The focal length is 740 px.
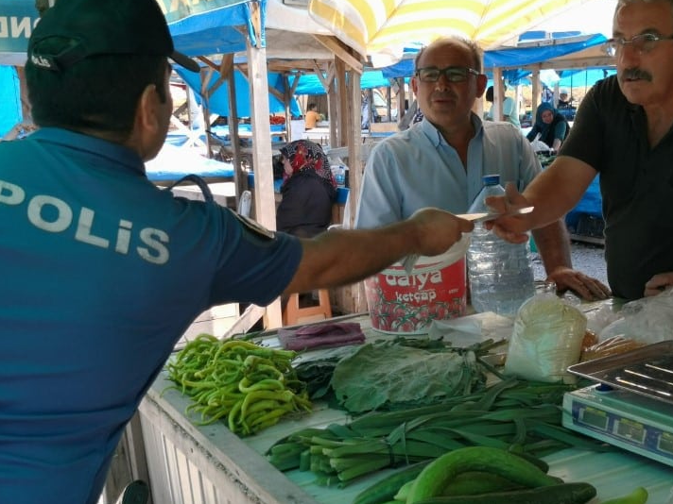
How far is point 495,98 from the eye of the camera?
1571 cm

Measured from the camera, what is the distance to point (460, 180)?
3550 mm

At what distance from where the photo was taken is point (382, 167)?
3.50 meters

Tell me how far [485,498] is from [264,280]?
0.65 meters

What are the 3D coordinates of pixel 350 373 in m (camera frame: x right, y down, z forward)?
(0.04, 0.38, 2.30)

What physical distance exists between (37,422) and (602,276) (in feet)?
27.5

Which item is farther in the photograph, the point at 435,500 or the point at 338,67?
the point at 338,67

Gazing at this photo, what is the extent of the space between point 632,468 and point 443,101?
2.09 meters

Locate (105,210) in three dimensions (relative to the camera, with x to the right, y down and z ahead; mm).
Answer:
(-440, -78, 1391)

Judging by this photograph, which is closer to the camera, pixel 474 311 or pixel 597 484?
pixel 597 484

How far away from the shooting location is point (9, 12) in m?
4.01

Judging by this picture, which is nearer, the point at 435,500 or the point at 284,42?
the point at 435,500

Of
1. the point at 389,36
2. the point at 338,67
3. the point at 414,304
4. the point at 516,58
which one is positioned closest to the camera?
the point at 414,304

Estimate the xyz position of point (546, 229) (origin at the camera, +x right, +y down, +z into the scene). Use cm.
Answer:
(106, -11, 374)

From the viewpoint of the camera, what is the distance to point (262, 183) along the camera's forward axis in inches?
255

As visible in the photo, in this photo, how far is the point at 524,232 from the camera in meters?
3.18

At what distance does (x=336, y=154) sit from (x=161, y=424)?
7454 mm

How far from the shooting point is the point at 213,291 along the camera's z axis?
1593 mm

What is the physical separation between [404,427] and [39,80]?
118cm

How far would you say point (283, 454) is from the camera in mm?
1899

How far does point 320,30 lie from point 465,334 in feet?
13.7

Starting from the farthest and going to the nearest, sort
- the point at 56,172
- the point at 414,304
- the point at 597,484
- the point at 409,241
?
the point at 414,304 → the point at 409,241 → the point at 597,484 → the point at 56,172

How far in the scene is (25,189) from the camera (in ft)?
4.51
